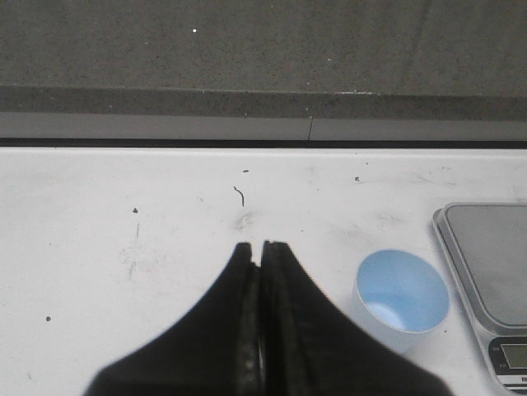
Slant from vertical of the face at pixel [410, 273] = 8 deg
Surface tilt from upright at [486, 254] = 86 deg
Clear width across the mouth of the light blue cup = 70 mm
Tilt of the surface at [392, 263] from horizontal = 82 deg
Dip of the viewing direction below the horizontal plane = 48 deg
